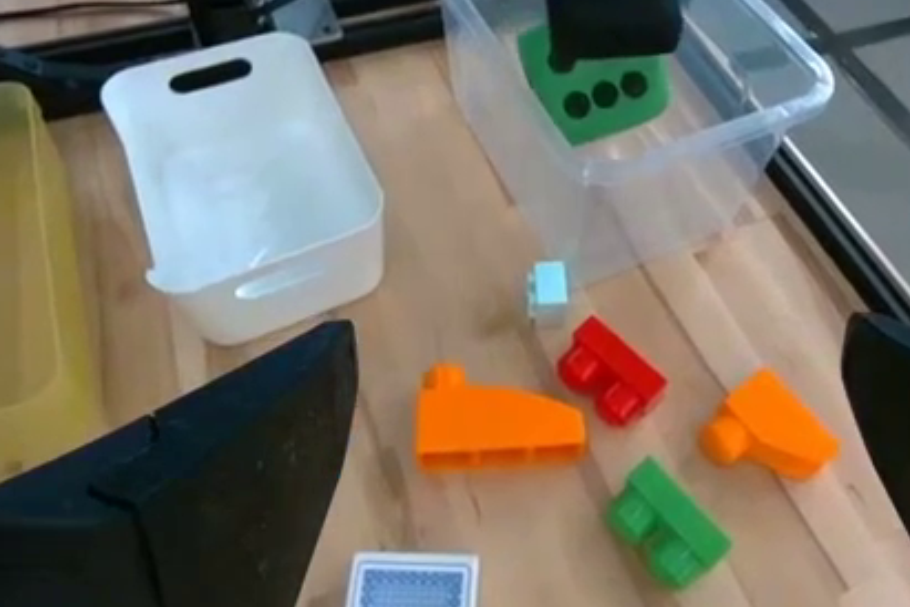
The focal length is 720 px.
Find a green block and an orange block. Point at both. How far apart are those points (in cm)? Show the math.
Green block: pixel (658, 519), depth ≈ 39.0 cm
Orange block: pixel (767, 428), depth ≈ 42.0 cm
Offset across the image ≈ 7.9 cm
Depth offset = 42.0 - 39.0 = 3.0 cm
Total distance = √(offset across the image² + depth offset²) = √(7.9² + 3.0²) = 8.5 cm
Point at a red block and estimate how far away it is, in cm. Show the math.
Pixel: (605, 371)
Edges: (574, 345), (648, 411)
Span in pixels = √((648 - 574)² + (411 - 345)²) = 99 px
Actual span ≈ 6.0 cm
Depth = focal length × actual span / span in pixels = 720 × 6.0 / 99 = 43.6 cm
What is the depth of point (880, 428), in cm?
9.8
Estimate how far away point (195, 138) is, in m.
0.53
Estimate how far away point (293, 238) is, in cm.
50.8
